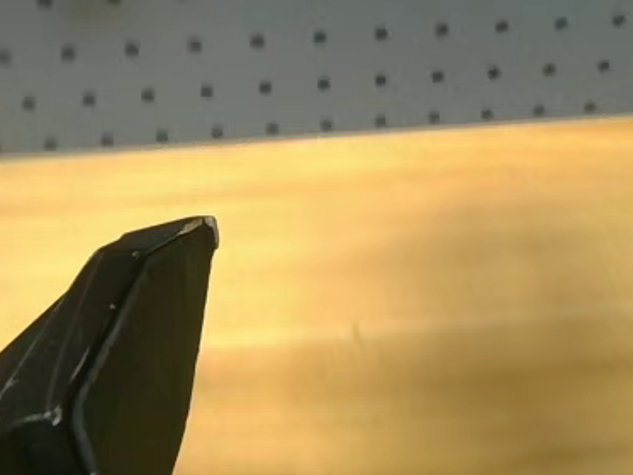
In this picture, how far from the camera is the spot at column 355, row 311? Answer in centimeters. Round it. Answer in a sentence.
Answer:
Seen from the camera, the spot at column 355, row 311 lies at a depth of 25cm.
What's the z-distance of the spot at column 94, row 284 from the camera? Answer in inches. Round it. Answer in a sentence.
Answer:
Looking through the camera, the spot at column 94, row 284 is about 3in away.
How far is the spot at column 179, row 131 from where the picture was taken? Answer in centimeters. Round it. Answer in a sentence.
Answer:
The spot at column 179, row 131 has a depth from the camera of 29cm.
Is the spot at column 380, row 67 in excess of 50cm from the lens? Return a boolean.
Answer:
False
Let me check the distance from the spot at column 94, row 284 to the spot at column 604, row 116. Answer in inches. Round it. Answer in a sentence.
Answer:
As the crow flies, the spot at column 94, row 284 to the spot at column 604, row 116 is 10in.
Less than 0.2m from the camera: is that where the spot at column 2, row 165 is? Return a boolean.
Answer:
False
